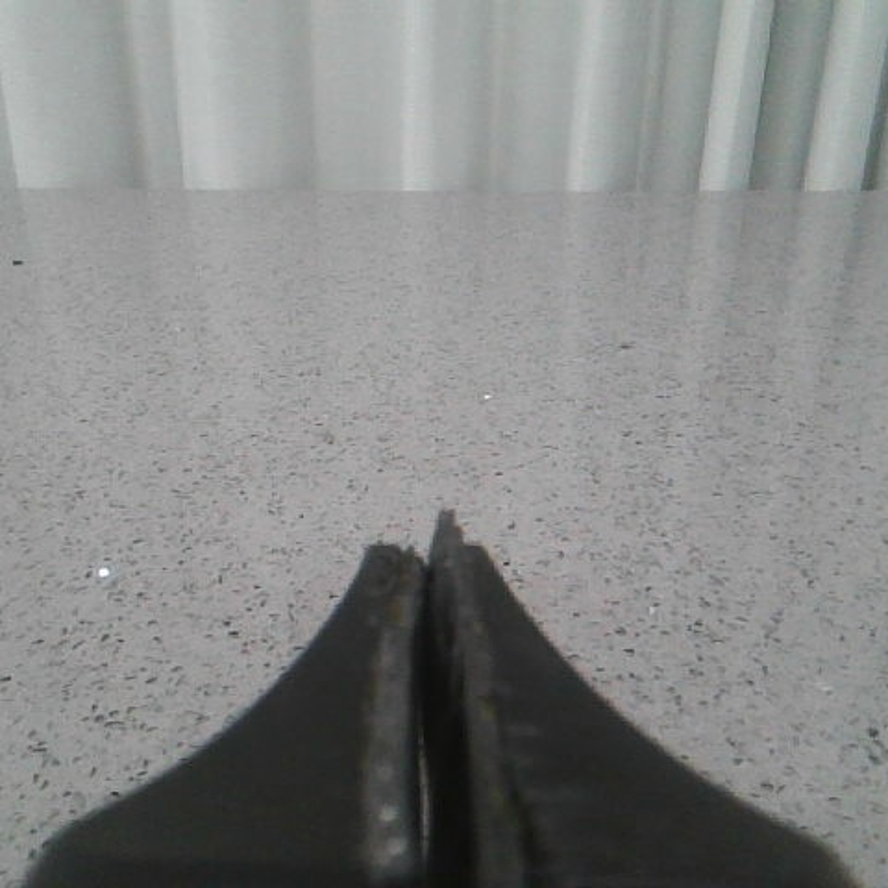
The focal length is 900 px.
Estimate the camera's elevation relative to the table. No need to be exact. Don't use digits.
fifteen centimetres
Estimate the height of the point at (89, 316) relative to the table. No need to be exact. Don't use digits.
zero centimetres
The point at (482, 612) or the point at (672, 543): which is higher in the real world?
the point at (482, 612)
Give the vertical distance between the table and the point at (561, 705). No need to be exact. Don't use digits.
nine centimetres
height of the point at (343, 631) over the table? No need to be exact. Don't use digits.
nine centimetres
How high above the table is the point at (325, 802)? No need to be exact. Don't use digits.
ten centimetres
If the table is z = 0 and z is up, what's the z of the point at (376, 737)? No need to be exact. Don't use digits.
ten centimetres
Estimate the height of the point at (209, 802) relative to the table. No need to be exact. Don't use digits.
ten centimetres
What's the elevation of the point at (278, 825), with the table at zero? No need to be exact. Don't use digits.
ten centimetres
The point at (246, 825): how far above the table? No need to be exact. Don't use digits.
ten centimetres
